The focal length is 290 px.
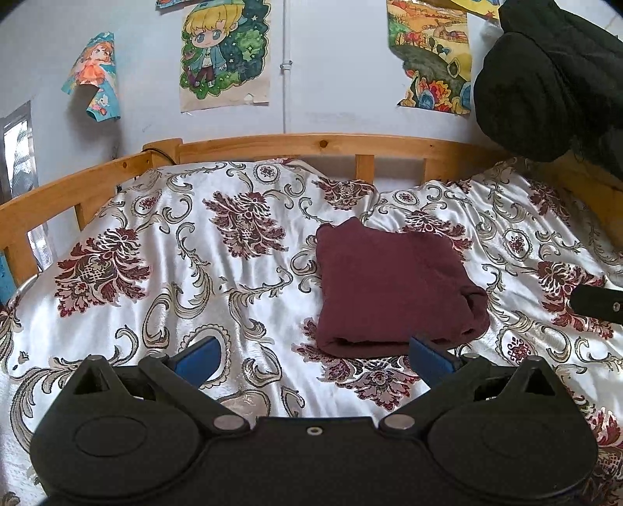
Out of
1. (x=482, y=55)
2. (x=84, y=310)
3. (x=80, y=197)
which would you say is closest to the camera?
(x=84, y=310)

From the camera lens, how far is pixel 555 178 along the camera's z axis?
1.833 ft

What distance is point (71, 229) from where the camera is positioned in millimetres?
406

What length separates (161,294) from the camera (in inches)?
12.20

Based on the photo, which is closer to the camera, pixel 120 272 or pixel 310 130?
pixel 120 272

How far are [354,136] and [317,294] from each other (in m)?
0.466

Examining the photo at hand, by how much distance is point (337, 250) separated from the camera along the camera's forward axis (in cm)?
47.1

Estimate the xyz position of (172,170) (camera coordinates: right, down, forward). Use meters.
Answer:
(-0.313, -0.215, 0.559)

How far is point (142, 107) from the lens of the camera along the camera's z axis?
2.169 ft

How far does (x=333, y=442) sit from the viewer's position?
0.054 m

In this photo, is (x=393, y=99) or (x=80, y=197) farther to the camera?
(x=393, y=99)

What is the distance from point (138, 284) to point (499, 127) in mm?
711

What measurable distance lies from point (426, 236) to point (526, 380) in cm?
42.9

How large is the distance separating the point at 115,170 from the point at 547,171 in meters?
1.067

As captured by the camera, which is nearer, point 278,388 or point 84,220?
point 278,388

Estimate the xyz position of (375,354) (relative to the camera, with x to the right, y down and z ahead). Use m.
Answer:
(0.067, 0.095, 0.311)

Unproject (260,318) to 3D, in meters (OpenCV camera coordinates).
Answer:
(-0.071, 0.065, 0.369)

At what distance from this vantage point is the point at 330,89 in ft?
2.250

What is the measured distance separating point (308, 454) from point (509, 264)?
0.556 m

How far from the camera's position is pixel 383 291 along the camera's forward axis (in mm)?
396

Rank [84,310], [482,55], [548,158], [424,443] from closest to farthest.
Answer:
[424,443] < [84,310] < [548,158] < [482,55]

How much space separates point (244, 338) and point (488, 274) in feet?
1.368

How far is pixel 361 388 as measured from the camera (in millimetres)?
277
